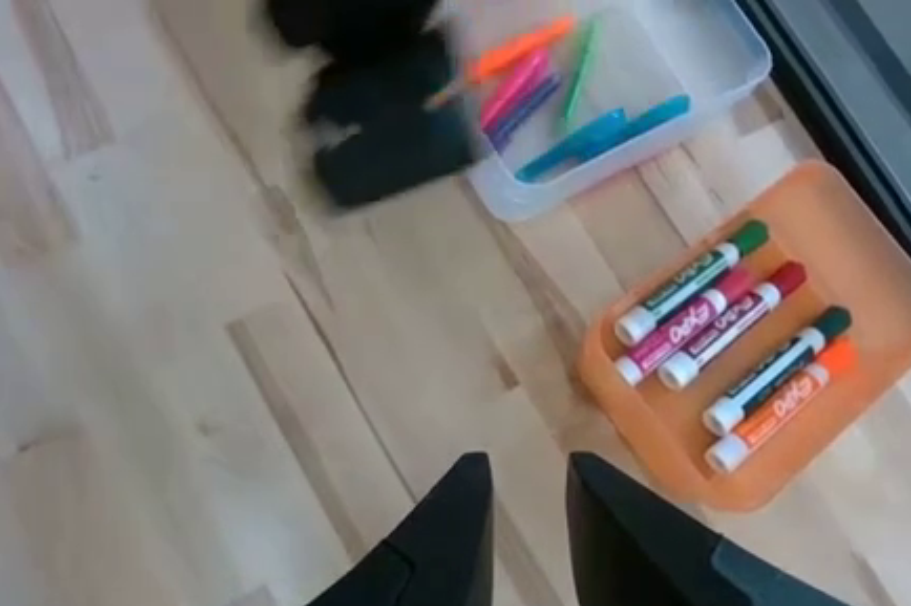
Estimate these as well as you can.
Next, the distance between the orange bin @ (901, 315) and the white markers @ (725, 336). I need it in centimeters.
Estimated: 10.5 centimeters.
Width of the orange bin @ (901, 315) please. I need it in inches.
My estimate is 7.6 inches.
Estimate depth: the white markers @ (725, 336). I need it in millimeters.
Around 408 millimeters.
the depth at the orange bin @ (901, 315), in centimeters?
It's 40.4 centimeters away.
